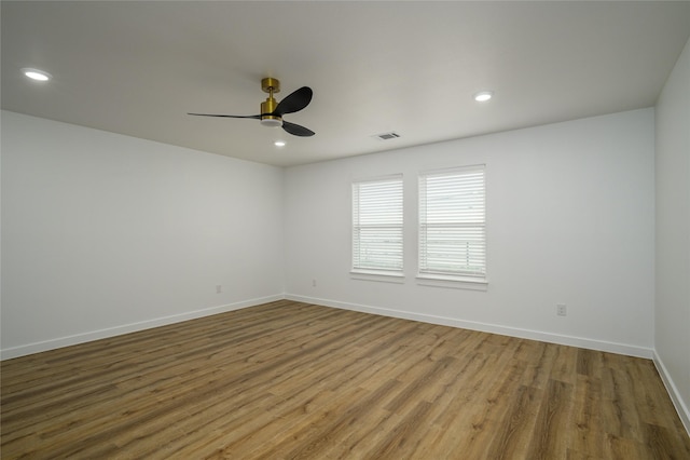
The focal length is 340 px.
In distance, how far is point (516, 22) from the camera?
2037mm

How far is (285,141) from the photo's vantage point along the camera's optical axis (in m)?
4.68

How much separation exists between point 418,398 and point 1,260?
172 inches

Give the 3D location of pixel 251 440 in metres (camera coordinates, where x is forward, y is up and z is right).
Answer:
(2.12, -1.32, -0.59)

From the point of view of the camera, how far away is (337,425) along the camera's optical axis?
2.26 metres

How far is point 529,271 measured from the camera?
160 inches

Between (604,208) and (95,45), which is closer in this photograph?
(95,45)

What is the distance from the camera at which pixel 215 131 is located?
13.8 ft

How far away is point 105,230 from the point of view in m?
4.25

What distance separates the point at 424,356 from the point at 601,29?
303cm

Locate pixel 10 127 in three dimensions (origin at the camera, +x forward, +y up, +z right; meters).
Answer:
(3.56, 1.08, -3.54)

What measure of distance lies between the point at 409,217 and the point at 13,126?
15.9 feet

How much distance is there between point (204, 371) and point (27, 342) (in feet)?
7.06

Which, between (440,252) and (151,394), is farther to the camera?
(440,252)

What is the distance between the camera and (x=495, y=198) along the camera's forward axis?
4.32m

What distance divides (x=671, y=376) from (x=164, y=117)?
5263 mm

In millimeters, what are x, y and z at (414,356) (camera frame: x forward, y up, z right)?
(3508, -1320, 725)

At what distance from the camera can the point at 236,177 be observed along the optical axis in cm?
580

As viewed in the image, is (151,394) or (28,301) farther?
(28,301)

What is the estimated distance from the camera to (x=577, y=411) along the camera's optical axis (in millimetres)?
2436

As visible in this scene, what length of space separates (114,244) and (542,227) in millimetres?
5321

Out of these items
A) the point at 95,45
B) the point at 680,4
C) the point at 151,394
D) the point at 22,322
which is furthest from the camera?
the point at 22,322

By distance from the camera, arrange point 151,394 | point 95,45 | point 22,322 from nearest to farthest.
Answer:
point 95,45
point 151,394
point 22,322
